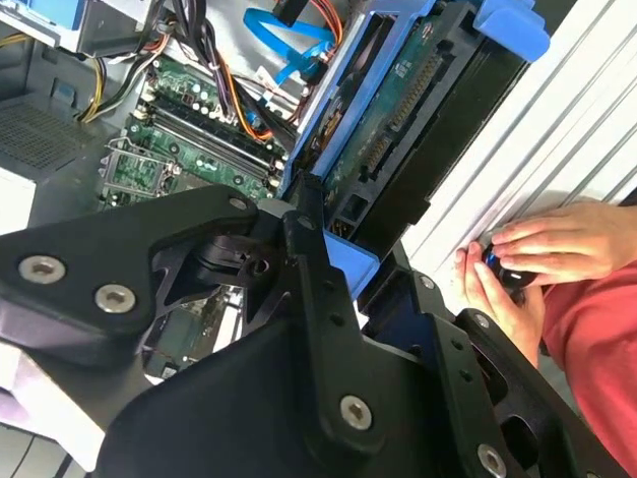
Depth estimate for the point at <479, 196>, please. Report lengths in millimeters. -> Around 478 mm.
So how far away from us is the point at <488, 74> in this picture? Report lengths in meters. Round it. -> That's 0.10 m.
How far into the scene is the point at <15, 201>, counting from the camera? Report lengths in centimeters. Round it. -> About 30 cm.
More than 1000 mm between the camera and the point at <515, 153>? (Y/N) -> N.
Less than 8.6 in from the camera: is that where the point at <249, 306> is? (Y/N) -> Y.
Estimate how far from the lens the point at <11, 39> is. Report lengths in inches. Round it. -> Depth: 13 in.
